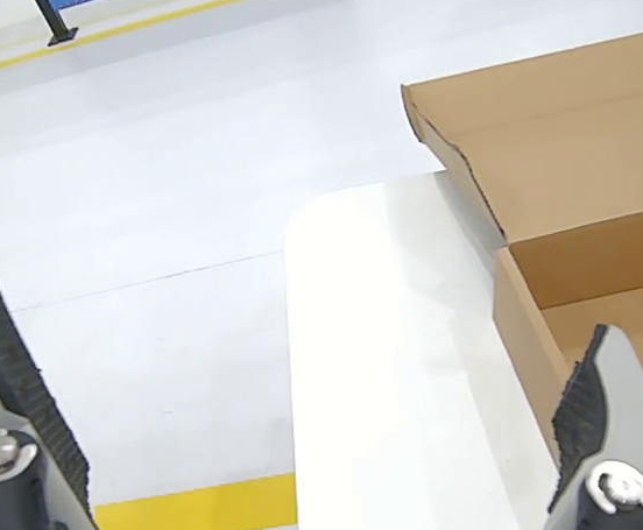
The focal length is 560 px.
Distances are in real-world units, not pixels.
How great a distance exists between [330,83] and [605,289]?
1.740m

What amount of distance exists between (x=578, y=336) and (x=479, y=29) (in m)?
1.963

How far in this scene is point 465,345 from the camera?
376 millimetres

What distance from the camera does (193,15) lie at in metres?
2.628

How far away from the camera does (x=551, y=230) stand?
1.122 feet

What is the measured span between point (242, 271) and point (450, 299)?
1.048 metres

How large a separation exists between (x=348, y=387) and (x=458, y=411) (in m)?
0.071

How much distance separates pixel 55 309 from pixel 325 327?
124.6 cm

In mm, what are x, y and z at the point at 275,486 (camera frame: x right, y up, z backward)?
(-86, -416, -1018)

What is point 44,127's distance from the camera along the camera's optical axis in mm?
2118

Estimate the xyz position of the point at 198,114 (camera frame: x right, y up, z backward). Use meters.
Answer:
(-0.435, 0.530, -1.989)

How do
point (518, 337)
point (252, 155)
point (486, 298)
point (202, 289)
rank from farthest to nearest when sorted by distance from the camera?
point (252, 155)
point (202, 289)
point (486, 298)
point (518, 337)

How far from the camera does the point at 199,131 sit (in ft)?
6.267

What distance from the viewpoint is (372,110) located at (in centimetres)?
182.1

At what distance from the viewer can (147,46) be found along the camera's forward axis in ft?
8.130

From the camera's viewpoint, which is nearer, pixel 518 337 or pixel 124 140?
pixel 518 337

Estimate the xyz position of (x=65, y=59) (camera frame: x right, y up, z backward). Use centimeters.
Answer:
(-117.0, 93.9, -253.9)

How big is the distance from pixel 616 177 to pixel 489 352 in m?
0.148

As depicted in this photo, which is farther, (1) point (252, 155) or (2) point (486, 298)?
(1) point (252, 155)

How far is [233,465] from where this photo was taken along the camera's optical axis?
3.464ft

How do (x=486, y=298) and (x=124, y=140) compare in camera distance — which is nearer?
(x=486, y=298)

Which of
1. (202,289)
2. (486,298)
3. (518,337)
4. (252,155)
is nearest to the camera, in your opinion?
(518,337)

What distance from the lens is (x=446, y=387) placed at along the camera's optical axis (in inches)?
13.99
